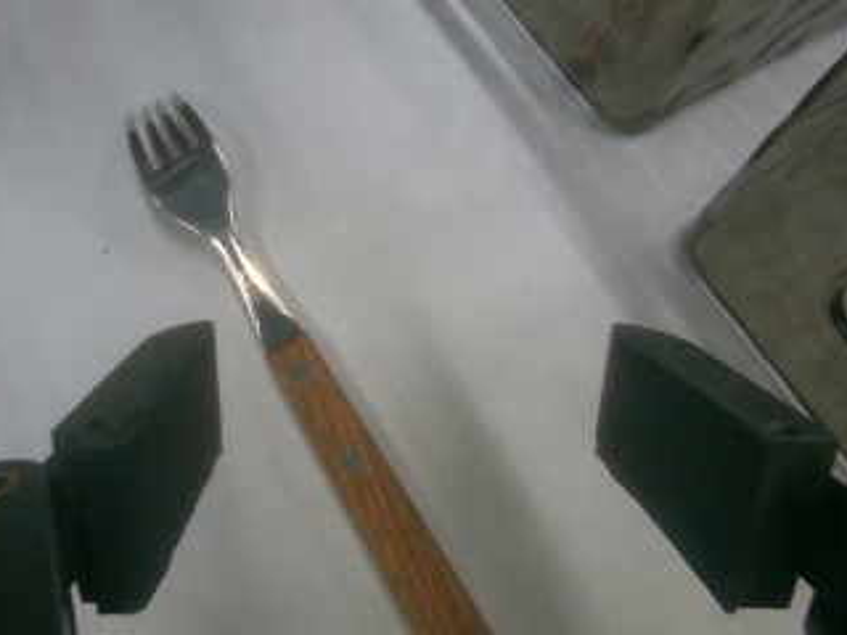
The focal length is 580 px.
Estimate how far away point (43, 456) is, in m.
0.164
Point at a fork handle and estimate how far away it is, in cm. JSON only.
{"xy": [424, 586], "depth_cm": 13.6}
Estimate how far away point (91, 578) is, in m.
0.065
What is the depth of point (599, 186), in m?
0.173
